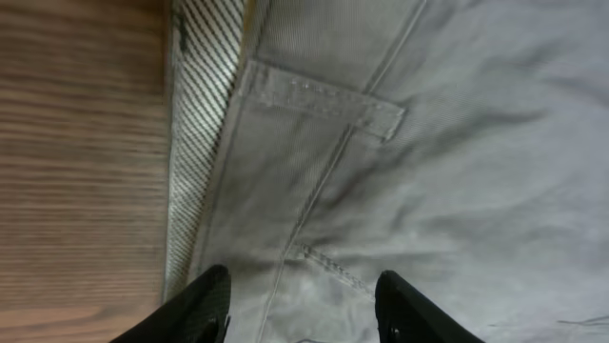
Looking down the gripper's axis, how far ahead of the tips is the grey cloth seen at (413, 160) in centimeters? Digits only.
3.7
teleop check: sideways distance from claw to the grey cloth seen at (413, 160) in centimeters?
right 4.2
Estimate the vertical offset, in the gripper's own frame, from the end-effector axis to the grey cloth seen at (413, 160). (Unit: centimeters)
up 2.5
